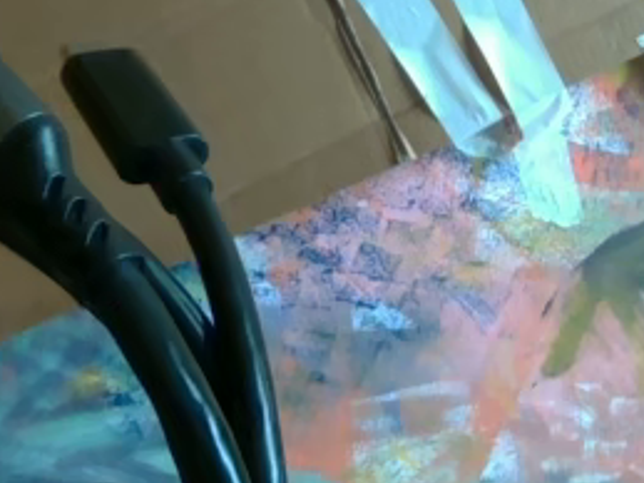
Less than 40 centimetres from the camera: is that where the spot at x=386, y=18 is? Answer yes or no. no
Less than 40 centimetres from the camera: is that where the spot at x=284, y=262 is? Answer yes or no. no
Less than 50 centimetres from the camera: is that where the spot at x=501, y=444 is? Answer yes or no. no
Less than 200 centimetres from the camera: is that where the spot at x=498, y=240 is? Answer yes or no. yes
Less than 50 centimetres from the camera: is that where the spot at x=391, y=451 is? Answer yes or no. no
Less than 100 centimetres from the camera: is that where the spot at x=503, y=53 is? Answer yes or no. yes
